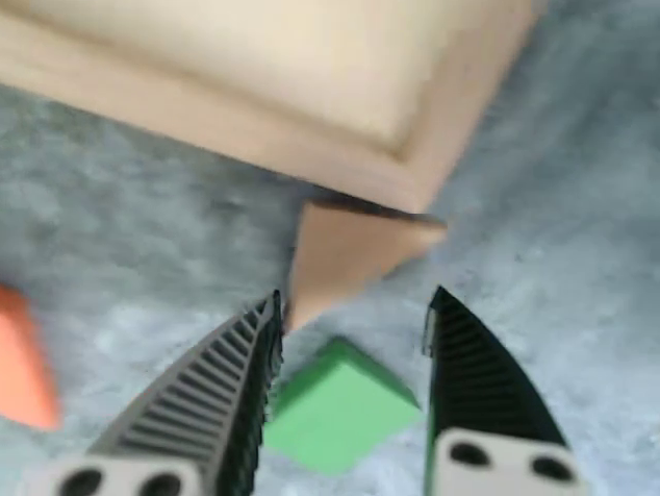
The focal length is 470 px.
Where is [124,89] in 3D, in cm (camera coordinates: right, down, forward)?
(-4.1, -3.1, 9.4)

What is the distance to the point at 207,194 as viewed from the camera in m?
0.109

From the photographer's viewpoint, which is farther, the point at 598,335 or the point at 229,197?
the point at 598,335

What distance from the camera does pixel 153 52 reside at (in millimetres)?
96

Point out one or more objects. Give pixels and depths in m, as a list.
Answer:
- wooden tray [309,91]: 0.105 m
- tan triangle [352,252]: 0.118 m
- green square [337,408]: 0.136 m

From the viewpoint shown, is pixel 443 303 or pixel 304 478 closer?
pixel 443 303

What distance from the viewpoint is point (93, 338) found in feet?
0.389

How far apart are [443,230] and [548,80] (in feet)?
0.144

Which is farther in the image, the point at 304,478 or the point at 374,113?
the point at 304,478

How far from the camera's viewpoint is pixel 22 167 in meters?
0.098

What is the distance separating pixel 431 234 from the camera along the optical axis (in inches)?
4.77

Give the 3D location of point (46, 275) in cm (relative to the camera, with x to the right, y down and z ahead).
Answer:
(-6.6, 0.6, 10.9)

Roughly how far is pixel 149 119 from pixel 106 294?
0.147 feet

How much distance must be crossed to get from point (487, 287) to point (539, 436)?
0.210 ft

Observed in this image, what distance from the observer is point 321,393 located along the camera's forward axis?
5.21 inches

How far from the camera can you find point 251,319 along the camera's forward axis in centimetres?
11.7

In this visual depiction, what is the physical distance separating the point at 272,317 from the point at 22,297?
5.8 centimetres

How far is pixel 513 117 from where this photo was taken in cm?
11.7
